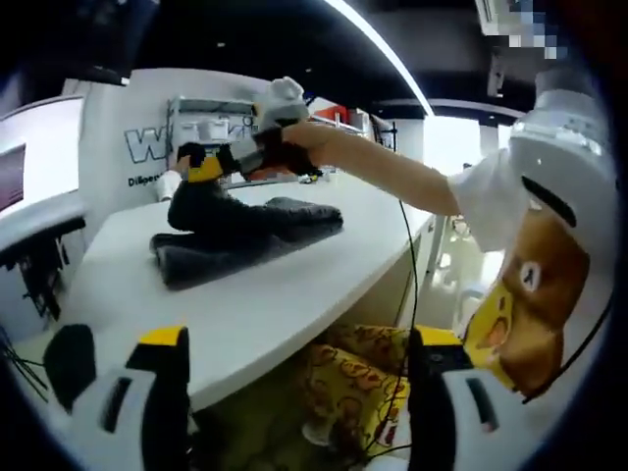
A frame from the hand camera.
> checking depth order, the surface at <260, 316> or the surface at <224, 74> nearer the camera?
The surface at <260, 316>
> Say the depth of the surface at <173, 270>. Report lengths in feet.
0.7 feet
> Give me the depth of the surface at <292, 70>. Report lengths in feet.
11.0 feet
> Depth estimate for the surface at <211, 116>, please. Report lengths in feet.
9.0 feet
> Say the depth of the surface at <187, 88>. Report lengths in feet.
7.6 feet
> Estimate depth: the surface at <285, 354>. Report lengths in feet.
0.5 feet
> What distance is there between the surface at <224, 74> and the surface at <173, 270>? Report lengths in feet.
13.8 feet
